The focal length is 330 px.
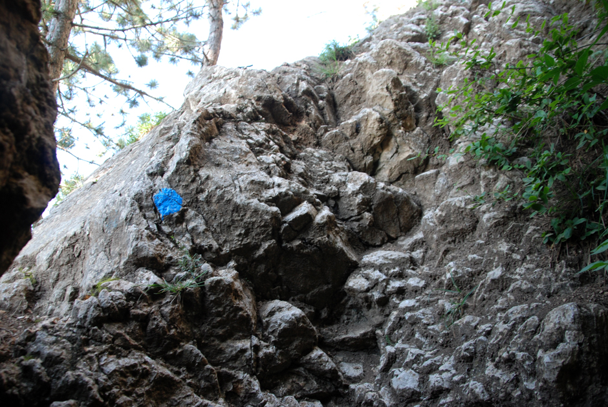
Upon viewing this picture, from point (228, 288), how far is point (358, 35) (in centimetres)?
529

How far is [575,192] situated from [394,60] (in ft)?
10.5

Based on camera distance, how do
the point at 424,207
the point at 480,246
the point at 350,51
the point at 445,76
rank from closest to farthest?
the point at 480,246
the point at 424,207
the point at 445,76
the point at 350,51

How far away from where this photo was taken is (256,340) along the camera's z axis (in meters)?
2.48

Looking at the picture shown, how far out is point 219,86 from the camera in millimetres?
4660

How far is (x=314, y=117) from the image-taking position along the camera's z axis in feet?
15.2

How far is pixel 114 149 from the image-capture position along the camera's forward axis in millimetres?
6953

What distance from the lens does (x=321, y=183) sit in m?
3.89

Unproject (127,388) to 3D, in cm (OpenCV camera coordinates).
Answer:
(-99, 103, 186)

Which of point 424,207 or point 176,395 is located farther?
point 424,207

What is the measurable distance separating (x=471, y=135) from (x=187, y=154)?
3.05 meters

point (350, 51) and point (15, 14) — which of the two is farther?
point (350, 51)

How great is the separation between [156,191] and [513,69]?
130 inches

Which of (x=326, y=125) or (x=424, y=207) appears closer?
(x=424, y=207)

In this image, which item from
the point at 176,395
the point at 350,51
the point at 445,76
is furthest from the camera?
the point at 350,51

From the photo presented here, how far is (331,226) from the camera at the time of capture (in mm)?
3264

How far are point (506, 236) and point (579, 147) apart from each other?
90 centimetres

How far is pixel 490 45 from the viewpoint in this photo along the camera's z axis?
4578mm

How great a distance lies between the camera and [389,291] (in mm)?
3064

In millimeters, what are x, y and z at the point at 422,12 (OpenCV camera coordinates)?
(2115, -3419, 5988)

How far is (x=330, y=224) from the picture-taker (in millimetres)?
3240

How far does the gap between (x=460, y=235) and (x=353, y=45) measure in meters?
4.18

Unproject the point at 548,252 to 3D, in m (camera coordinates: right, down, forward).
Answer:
(2.02, 0.40, 2.77)
